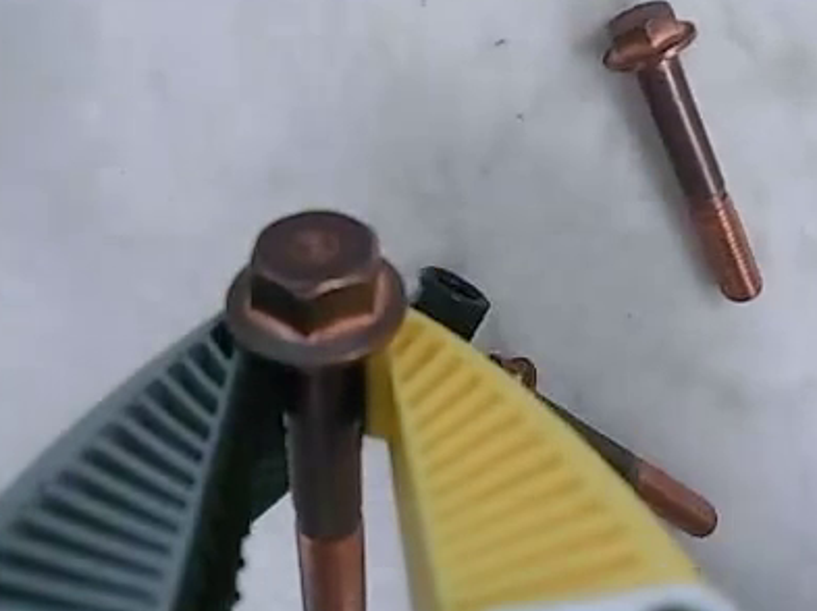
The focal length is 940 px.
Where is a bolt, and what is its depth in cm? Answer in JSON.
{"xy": [647, 32], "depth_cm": 20.2}
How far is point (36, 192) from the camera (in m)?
0.221
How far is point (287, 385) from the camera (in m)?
0.118
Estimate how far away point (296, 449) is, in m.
0.124
